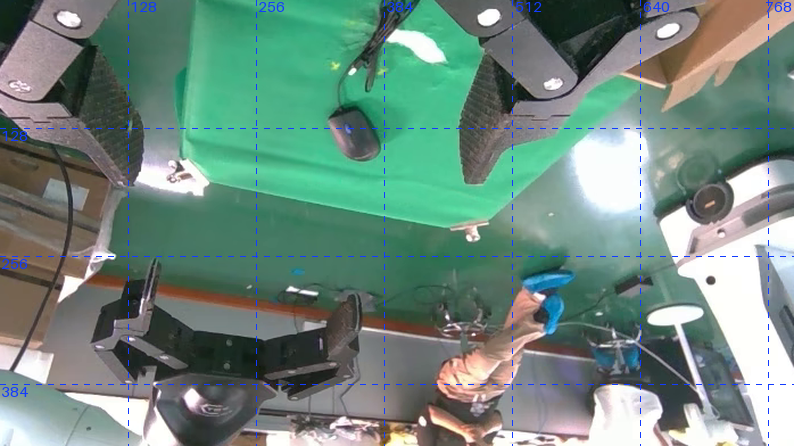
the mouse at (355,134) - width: 63 mm.
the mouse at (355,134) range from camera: 757 mm.
